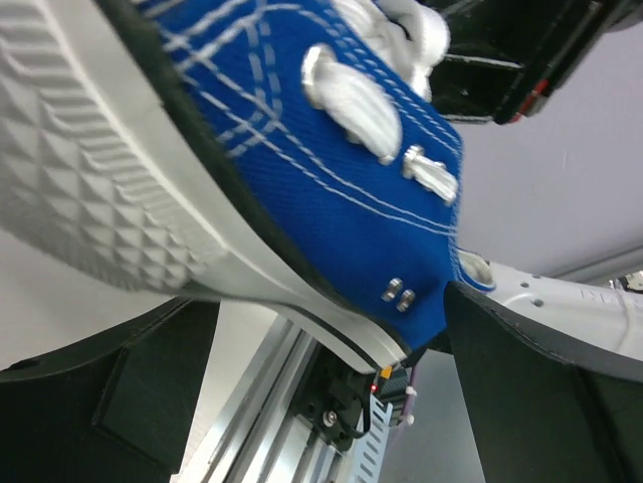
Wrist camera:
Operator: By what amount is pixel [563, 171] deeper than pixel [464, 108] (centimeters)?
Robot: 38 centimeters.
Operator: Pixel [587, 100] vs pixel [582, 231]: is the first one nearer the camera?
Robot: Yes.
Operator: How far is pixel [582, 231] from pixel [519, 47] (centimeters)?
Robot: 54 centimeters.
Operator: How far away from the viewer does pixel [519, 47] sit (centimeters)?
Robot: 14 centimeters.
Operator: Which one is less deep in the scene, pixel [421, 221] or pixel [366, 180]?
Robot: Pixel [366, 180].
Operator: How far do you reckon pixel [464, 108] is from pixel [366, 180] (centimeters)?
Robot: 9 centimeters.
